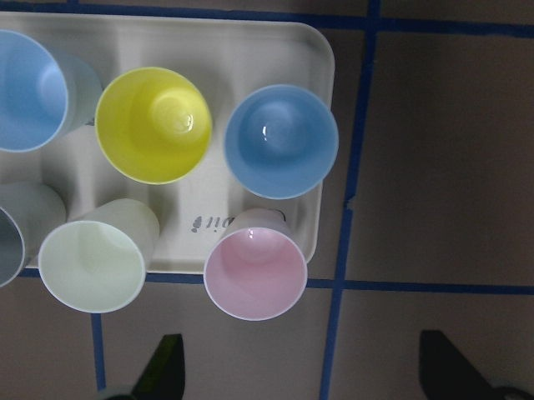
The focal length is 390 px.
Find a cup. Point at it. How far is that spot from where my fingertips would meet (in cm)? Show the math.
Where the fingertips would meet: pixel (299, 340), depth ≈ 16.0 cm
Cup: pixel (95, 257), depth ≈ 33.6 cm
Forward = object depth - fingertip depth = 33.6 - 16.0 = 17.6 cm
Right of the fingertips ≈ -16.3 cm
Down from the fingertips ≈ -0.8 cm
Straight-line distance = √(forward² + right² + down²) = √(17.6² + (-16.3)² + (-0.8)²) = 24.0 cm
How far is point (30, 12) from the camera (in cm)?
30.5
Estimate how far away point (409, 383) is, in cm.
41.6
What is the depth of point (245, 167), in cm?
28.6
